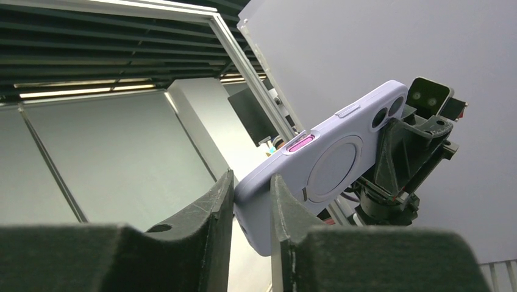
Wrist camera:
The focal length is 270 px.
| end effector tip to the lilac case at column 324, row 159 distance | 0.050 m |
